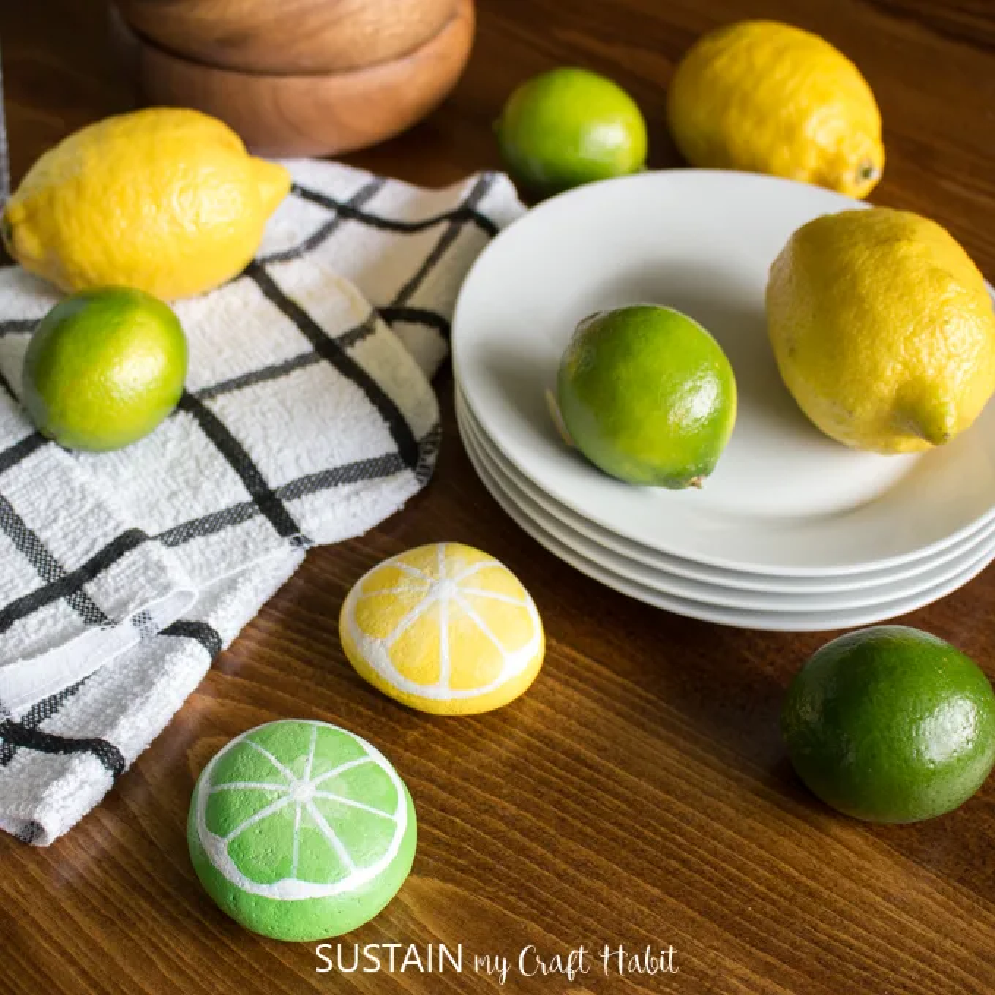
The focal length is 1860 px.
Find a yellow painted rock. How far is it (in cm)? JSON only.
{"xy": [444, 631], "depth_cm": 47.6}
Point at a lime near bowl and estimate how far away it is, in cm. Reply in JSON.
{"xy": [647, 395], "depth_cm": 49.1}
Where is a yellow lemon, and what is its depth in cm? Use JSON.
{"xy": [777, 107], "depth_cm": 63.1}
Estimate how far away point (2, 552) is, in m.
0.50
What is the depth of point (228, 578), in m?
0.51
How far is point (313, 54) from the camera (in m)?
0.62
